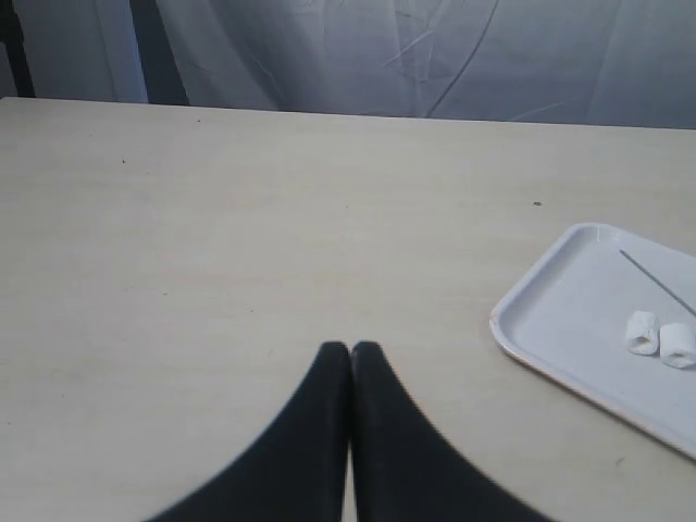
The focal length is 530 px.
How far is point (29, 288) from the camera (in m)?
0.392
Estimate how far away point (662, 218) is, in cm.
49.0
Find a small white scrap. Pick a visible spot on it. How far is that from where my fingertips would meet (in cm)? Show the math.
Where the fingertips would meet: pixel (353, 379), depth ≈ 12.0 cm
Small white scrap: pixel (678, 342), depth ≈ 34.0 cm
Ahead = object depth - fingertip depth = 34.0 - 12.0 = 22.0 cm
Right of the fingertips ≈ 20.7 cm
Down from the fingertips ≈ 3.4 cm
Total distance = √(ahead² + right² + down²) = √(22.0² + 20.7² + 3.4²) = 30.4 cm
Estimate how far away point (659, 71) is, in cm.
74.0
